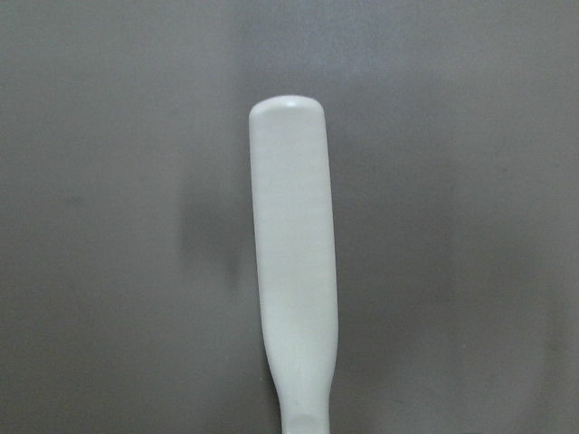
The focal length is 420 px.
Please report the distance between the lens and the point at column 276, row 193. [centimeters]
Its depth is about 23.0 centimeters.
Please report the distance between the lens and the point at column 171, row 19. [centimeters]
Its depth is about 27.2 centimeters.
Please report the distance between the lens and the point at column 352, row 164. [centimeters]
Its depth is about 26.5 centimeters.
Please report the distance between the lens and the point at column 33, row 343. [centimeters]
Its depth is about 27.5 centimeters.
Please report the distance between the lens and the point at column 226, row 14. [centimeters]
Its depth is about 27.0 centimeters.
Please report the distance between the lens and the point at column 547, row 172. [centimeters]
Its depth is about 25.8 centimeters.
